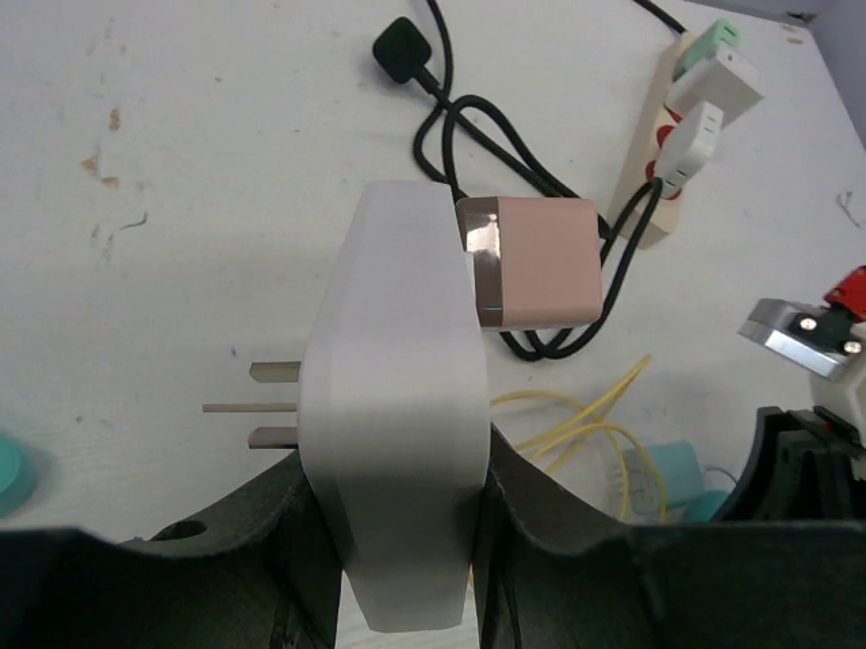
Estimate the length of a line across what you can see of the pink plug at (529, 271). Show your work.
Real size ~ 4.1 cm
Opposite edges: (528, 198), (531, 330)
Size in pixels = sqrt((531 - 528)**2 + (330 - 198)**2) = 132 px
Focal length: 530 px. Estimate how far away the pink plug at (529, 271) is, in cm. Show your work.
Depth = focal length * real size / size in pixels = 530 * 4.1 / 132 = 16.5 cm
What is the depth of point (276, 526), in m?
0.07
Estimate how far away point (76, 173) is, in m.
0.29
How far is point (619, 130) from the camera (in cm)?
47.1
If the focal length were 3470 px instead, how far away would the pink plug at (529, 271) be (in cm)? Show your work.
Depth = focal length * real size / size in pixels = 3470 * 4.1 / 132 = 107.8 cm
